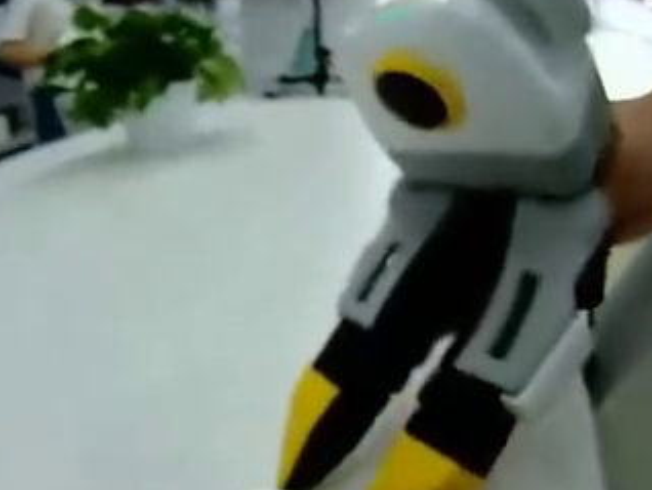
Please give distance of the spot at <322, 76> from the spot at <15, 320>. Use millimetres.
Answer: About 2007 mm.
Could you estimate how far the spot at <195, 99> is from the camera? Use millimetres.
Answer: About 761 mm.
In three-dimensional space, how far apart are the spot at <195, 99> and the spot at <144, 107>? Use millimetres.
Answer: About 111 mm.
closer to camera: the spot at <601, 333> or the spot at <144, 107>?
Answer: The spot at <601, 333>.
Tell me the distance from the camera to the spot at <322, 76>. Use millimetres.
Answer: About 2037 mm.
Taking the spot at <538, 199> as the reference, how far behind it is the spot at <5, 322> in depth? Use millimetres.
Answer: About 115 mm.
